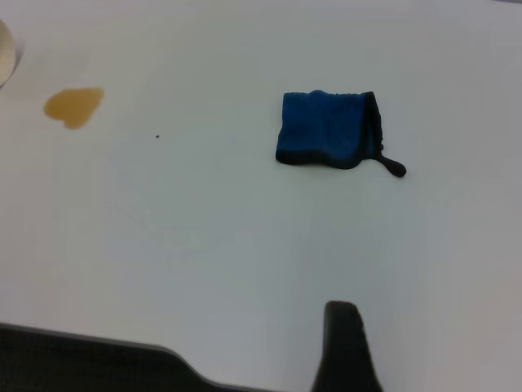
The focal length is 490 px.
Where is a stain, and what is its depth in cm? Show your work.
Position in the image: (73, 105)
Endpoints: (44, 108), (96, 108)
Apparent span = 96 - 44 = 52 px
Actual span ≈ 6.4 cm
Distance from the camera = focal length × actual span / apparent span = 490 × 6.4 / 52 = 60.3 cm
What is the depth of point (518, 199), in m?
0.553
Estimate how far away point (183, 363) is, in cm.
45.7
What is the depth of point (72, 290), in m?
0.494
